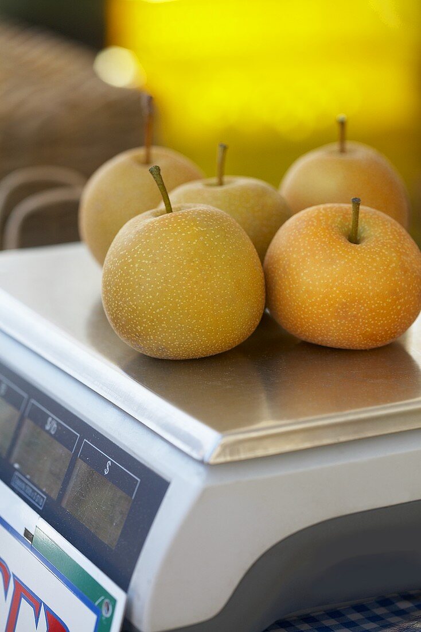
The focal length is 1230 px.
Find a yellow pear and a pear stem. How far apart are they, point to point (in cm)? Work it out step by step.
Yellow pear: at (182, 281), depth: about 56.9 cm
Pear stem: at (148, 128), depth: about 73.3 cm
Gap across the image: about 9.8 cm
Depth gap = 73.3 - 56.9 = 16.4 cm
Distance = sqrt(gap across the image^2 + depth gap^2) = sqrt(9.8^2 + 16.4^2) = 19.1 cm
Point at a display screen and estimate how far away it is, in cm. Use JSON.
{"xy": [100, 493], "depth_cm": 55.8}
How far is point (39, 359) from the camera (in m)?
0.649
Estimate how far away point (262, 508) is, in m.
0.522
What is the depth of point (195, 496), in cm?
50.9
